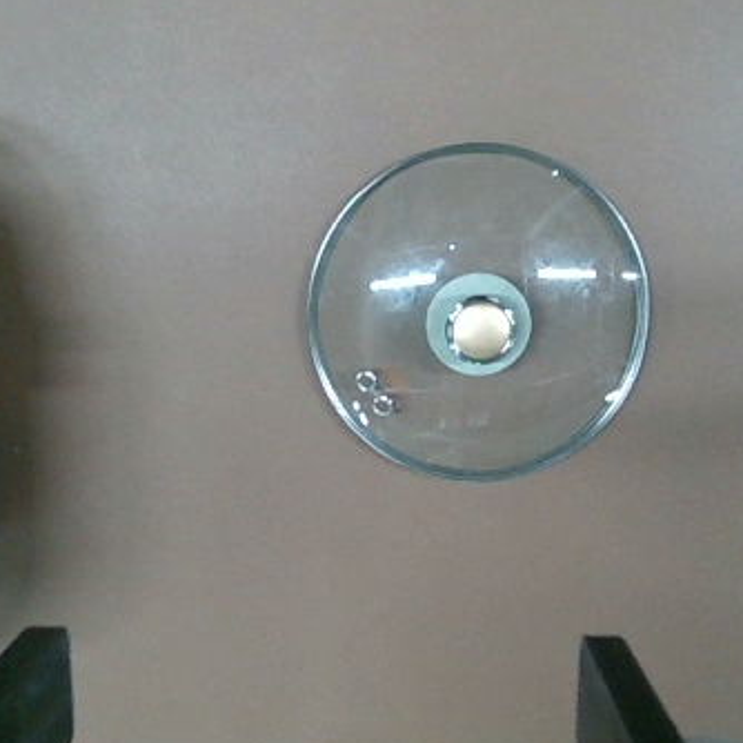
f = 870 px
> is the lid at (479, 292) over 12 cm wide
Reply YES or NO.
YES
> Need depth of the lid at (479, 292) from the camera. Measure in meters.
0.565 m, roughly.
